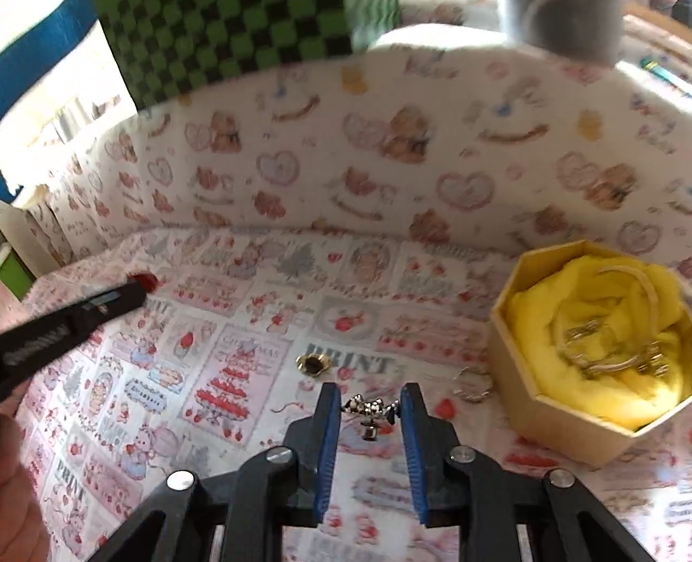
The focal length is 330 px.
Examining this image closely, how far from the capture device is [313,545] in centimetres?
11.6

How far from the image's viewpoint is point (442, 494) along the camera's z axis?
0.209 ft

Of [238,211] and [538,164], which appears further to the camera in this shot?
[238,211]

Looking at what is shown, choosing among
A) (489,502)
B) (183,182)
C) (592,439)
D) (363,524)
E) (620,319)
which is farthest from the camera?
(183,182)

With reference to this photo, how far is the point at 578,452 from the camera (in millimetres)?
108

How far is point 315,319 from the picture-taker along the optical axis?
209 mm

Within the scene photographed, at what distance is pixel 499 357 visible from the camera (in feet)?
0.47

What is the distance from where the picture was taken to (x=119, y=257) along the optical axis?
1.076 feet

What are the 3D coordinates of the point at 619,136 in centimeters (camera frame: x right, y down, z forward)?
(14.5, -8.4, 11.9)

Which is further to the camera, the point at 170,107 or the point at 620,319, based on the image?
the point at 170,107

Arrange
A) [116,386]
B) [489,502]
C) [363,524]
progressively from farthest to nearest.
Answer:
[116,386], [363,524], [489,502]

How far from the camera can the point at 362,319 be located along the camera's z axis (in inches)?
8.01

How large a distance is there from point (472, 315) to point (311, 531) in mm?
153

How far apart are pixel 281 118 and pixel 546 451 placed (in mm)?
249

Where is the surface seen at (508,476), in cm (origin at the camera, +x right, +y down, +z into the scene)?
(4.1, 5.0, 6.6)

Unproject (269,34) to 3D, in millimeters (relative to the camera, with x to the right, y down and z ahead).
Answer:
(-42, -128, 132)

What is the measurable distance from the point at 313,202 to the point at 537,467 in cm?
22.9

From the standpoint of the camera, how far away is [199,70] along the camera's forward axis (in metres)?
0.16

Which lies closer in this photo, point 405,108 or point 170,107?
point 405,108

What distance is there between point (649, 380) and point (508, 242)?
0.442ft

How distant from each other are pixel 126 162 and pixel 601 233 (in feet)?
1.37

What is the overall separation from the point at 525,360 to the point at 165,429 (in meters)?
0.21

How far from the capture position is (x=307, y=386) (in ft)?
0.59
